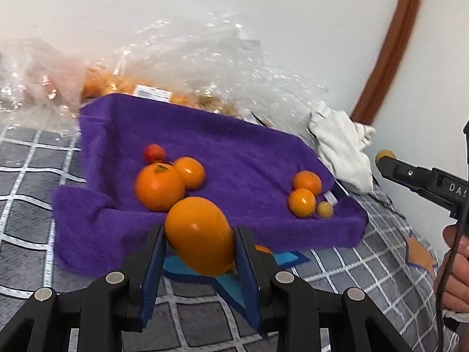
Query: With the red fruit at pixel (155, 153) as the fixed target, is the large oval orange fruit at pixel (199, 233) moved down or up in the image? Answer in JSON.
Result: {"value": "up"}
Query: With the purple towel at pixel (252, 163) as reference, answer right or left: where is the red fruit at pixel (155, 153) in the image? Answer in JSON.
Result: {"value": "left"}
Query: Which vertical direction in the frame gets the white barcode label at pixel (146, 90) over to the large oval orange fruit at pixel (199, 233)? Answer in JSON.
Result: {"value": "down"}
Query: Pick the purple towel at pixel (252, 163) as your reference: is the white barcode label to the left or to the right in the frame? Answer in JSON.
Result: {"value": "left"}
